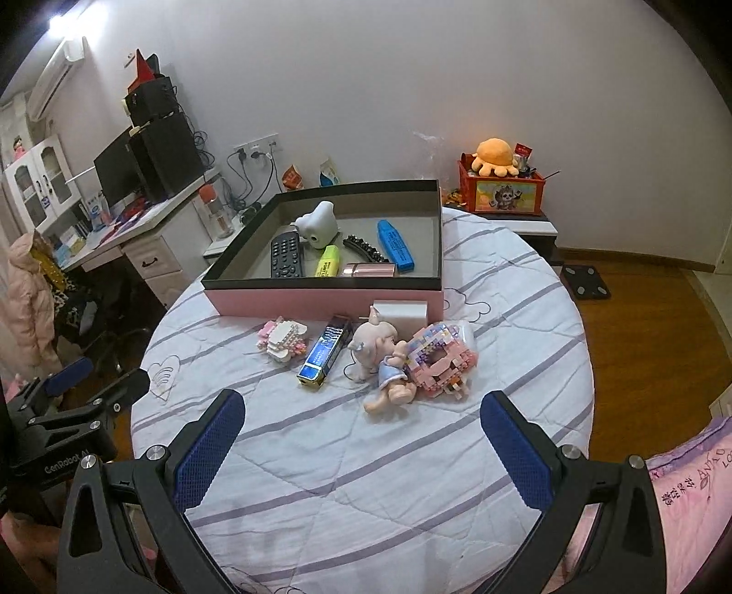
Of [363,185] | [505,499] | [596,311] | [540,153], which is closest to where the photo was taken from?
[505,499]

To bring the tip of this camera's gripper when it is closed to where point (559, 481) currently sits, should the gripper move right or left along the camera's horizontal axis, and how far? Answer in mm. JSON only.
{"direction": "right", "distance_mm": 55}

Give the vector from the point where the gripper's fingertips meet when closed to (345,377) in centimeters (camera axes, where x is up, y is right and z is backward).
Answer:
(-2.2, -1.5, -12.5)

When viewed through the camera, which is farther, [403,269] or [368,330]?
[403,269]

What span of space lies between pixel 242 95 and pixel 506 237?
4.153ft

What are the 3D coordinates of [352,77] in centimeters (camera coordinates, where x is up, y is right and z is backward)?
(94.4, -3.3, -83.8)

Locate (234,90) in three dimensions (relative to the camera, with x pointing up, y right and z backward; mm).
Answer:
(1005, -569, -874)

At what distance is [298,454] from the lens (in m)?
0.206

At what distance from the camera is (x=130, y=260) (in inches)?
37.34

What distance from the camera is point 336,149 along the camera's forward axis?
3.558ft

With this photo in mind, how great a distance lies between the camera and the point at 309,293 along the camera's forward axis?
0.914ft

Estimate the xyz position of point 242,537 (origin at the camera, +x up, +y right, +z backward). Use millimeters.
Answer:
(-177, -93, -156)

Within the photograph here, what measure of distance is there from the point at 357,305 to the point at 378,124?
3.454ft

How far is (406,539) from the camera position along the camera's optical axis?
145mm

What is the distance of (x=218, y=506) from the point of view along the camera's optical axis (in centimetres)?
17.6

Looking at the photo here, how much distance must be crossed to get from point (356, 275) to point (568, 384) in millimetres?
226

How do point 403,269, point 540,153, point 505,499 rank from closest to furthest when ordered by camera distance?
point 505,499 < point 403,269 < point 540,153

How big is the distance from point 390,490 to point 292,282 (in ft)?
0.683

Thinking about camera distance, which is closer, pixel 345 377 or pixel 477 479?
pixel 477 479

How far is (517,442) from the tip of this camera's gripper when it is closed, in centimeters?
7.4

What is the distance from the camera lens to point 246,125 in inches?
40.00

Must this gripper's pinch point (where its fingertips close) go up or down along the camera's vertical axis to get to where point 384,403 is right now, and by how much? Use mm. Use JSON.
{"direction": "down", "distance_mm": 34}

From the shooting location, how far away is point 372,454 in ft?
0.644

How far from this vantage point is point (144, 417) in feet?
0.812

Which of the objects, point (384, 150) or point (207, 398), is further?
point (384, 150)

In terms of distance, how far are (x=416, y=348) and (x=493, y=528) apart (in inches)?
6.14
